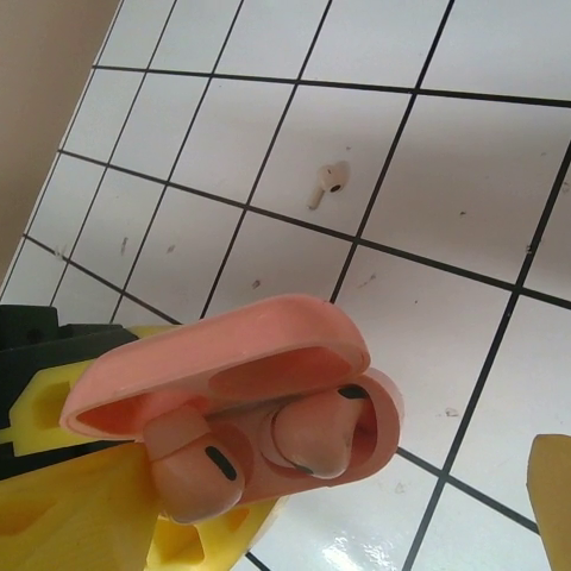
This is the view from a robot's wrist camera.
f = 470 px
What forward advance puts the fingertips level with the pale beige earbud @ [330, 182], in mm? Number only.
232
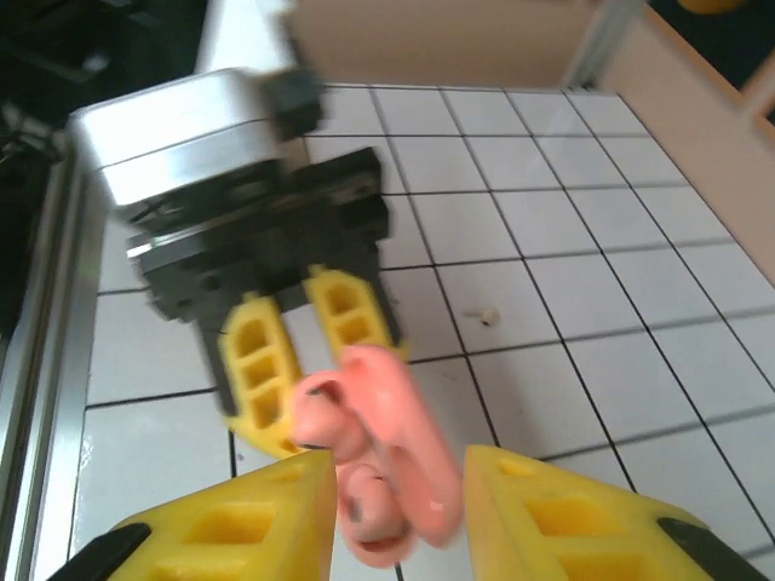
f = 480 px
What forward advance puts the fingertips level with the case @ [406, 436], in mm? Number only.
30
